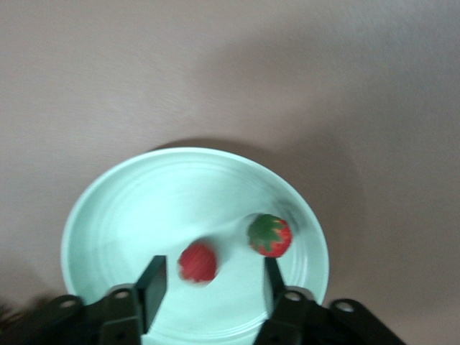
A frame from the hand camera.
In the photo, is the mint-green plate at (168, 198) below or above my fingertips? above
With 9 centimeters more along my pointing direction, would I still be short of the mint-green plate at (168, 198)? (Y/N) N
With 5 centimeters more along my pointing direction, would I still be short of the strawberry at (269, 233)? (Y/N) N
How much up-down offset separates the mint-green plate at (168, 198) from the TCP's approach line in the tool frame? up by 4.1 centimeters
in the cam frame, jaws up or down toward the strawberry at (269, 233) up
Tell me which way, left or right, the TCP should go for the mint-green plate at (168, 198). left
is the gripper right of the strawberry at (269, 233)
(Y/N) N
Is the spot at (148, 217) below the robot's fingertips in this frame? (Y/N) N
